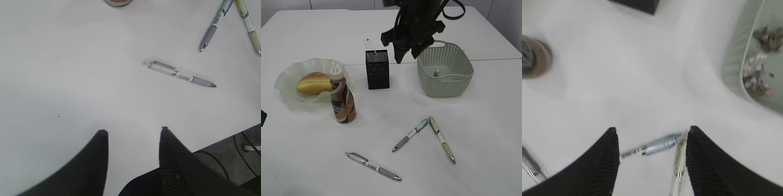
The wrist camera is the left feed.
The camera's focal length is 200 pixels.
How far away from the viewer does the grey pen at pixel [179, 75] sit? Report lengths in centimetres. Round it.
Around 35 cm.

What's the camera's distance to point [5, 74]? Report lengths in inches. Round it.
It's about 11 in away.

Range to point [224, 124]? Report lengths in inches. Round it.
Roughly 15 in.

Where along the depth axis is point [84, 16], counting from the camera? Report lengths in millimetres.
It's roughly 306 mm from the lens.

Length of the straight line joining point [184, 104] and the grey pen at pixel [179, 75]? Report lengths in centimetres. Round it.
Close to 5 cm.

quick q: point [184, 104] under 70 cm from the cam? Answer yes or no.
Yes

